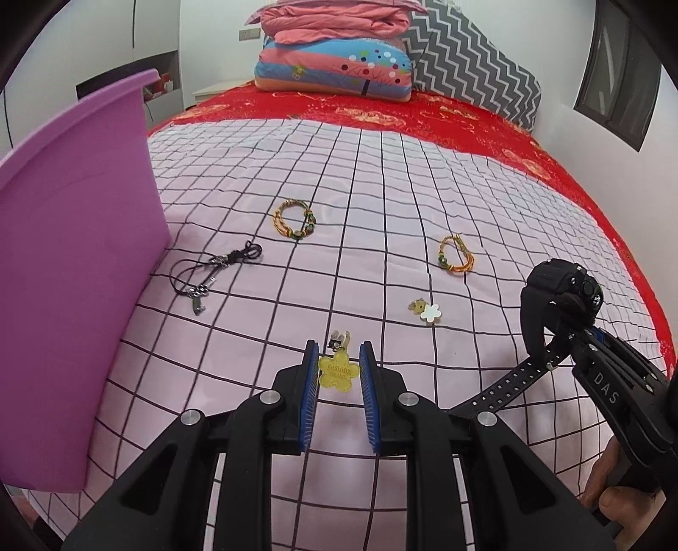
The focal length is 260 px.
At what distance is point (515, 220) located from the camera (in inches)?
14.63

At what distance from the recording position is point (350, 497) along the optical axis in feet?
0.419

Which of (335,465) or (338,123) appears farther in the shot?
(338,123)

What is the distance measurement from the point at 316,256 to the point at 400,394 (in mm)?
194

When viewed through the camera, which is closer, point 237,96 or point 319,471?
point 319,471

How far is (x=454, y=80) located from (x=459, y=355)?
1.679m

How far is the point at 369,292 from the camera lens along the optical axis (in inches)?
9.33

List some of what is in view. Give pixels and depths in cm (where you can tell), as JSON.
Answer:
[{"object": "zigzag pillow", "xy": [474, 59]}, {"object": "red sheet", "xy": [424, 110], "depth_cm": 85.8}, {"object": "yellow flower-shaped charm", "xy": [337, 371], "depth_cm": 11.7}, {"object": "purple bin", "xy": [71, 275]}, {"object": "white flower charm", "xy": [426, 310], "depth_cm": 23.0}, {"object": "black cord necklace", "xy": [212, 271]}]

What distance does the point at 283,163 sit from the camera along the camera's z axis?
14.85 inches

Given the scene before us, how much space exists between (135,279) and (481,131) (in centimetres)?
118.6

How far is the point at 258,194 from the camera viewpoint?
315mm

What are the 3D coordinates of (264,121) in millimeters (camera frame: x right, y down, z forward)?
(-185, -400, 531)

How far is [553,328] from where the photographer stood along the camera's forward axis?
5.13 inches

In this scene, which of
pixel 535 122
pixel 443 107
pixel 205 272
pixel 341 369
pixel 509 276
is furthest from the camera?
pixel 535 122

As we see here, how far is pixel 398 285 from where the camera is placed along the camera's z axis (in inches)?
9.70

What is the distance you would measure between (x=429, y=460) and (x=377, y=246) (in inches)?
9.60

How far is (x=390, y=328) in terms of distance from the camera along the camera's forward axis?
8.58 inches

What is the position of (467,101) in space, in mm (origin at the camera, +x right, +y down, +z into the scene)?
(800, -1134, 1185)
